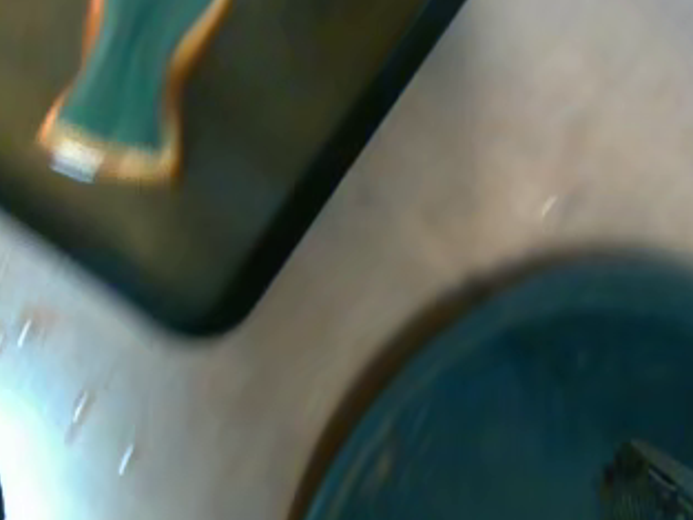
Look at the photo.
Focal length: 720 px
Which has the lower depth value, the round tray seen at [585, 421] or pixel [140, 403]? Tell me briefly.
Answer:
The closer one is pixel [140, 403].
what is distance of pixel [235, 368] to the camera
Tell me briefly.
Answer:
That's 31.2 cm.
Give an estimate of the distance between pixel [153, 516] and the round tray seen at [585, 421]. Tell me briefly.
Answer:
Close to 21.3 cm.
